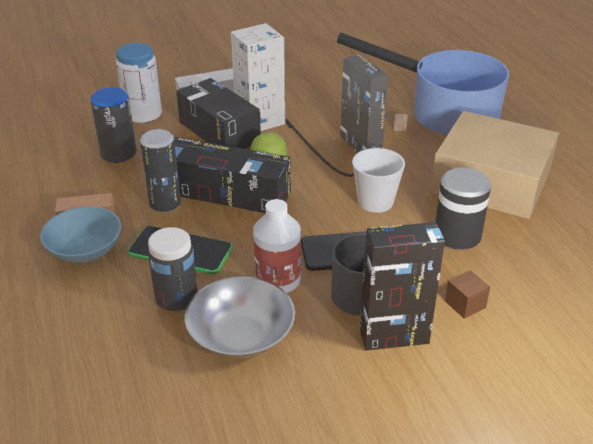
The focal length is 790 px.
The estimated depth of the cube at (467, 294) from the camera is 3.6 feet.
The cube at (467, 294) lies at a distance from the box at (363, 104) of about 1.4 feet.
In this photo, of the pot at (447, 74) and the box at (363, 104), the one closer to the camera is the box.
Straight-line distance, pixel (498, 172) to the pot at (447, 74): 1.3 feet.
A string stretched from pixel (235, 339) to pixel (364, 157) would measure 1.3 feet.
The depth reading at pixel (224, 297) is 3.7 feet.
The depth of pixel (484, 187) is 3.9 feet.
